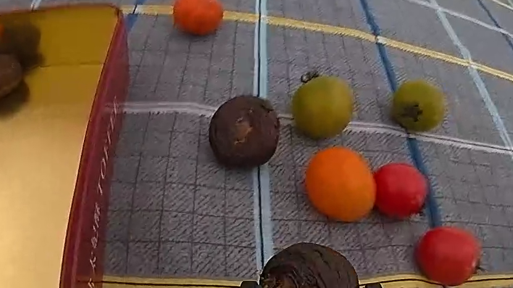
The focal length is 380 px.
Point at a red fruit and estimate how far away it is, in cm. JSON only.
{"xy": [400, 189], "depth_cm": 19.9}
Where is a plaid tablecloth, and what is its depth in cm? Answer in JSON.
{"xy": [493, 123], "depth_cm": 29.7}
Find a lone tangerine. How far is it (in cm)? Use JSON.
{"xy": [198, 12], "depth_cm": 23.7}
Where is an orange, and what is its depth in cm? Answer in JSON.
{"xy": [340, 182], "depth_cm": 18.6}
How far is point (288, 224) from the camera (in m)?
0.196
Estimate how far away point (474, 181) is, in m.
0.251
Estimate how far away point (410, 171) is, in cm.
20.5
